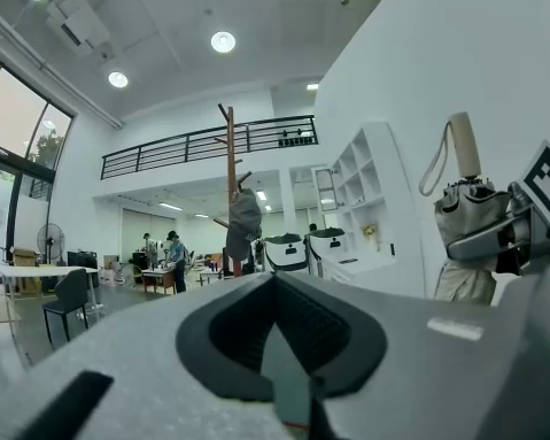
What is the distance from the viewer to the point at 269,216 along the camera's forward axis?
623.3cm

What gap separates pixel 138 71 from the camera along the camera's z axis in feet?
9.178

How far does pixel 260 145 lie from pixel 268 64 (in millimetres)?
2386

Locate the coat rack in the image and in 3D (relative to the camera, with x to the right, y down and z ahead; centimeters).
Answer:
[231, 184], at (-17.9, -14.4, 68.5)

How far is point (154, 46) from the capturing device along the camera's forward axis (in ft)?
7.621

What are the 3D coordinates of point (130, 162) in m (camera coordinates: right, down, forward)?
(-3.880, -1.399, 3.613)

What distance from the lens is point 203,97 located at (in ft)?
12.284

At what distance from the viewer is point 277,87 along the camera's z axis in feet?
13.255

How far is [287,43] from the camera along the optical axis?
317.6 cm

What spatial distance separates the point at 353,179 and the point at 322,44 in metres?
4.652

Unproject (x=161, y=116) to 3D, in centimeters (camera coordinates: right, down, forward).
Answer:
(-328.2, -286.1, 382.3)

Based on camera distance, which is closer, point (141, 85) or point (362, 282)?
point (362, 282)

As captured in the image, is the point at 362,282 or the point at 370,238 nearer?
the point at 362,282

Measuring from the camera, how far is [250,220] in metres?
0.592

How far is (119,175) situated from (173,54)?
11.316 feet

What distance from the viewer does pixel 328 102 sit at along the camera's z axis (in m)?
2.388

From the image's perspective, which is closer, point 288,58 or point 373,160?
point 373,160

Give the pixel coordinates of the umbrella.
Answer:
(471, 215)

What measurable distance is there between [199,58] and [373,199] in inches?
201.33
